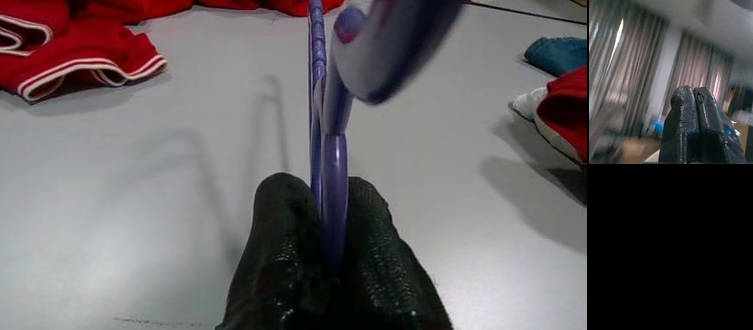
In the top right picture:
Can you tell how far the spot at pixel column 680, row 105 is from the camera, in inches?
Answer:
2.7 in
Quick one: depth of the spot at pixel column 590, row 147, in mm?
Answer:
998 mm
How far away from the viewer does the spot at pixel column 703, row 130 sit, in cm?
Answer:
6.1 cm
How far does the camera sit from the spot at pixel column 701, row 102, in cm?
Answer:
7.3 cm
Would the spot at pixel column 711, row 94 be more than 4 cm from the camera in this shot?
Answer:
Yes
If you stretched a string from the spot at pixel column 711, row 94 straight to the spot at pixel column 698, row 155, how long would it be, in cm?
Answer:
3.3 cm
